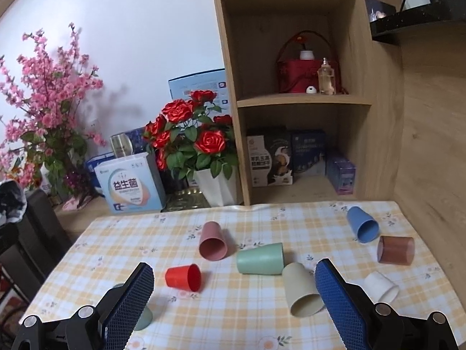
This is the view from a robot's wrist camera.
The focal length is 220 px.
The direction the blue cup seen at x=364, y=226 must move sideways to be horizontally centred in the image is left.
Horizontal move in the image needed to bring the light blue box seen at x=130, y=181 to the brown cup seen at x=397, y=251: right.
Judged by distance to the camera, the blue cup seen at x=364, y=226 versus the light blue box seen at x=130, y=181 is closer.
Considering only the image's vertical axis, the way the beige cup seen at x=296, y=290 lies from the light blue box seen at x=130, y=181 is down.
The side of the image the brown cup seen at x=397, y=251 must move toward to reach the teal cup seen at x=264, y=259 is the left.
depth from camera, the light blue box seen at x=130, y=181 vs the brown cup seen at x=397, y=251: farther
